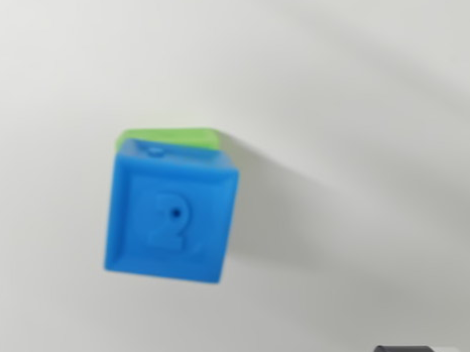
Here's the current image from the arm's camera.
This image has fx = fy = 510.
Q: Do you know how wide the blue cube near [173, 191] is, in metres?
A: Roughly 0.052 metres.
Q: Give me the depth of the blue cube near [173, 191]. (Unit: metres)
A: Roughly 0.219 metres.
